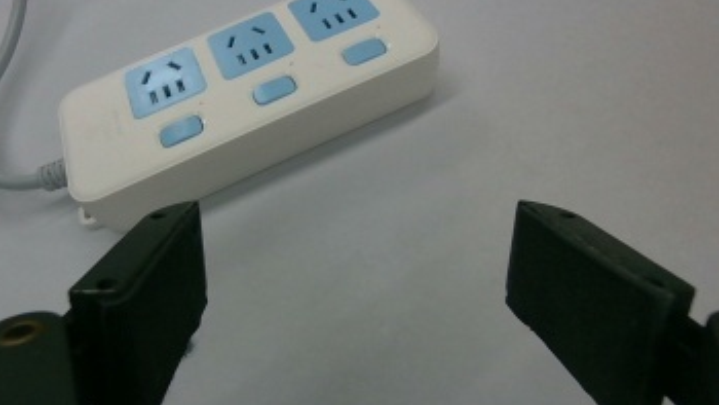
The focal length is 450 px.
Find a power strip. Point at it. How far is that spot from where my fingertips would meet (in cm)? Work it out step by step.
Where the fingertips would meet: at (360, 227), depth: about 11.4 cm
Power strip: at (190, 120), depth: about 18.5 cm
Ahead = object depth - fingertip depth = 18.5 - 11.4 = 7.1 cm
Right of the fingertips: about -6.5 cm
Down from the fingertips: about -4.0 cm
Distance = sqrt(ahead^2 + right^2 + down^2) = sqrt(7.1^2 + (-6.5)^2 + (-4.0)^2) = 10.4 cm
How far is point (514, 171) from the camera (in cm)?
18.5
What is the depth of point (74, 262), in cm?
19.3
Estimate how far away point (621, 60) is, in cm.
20.8
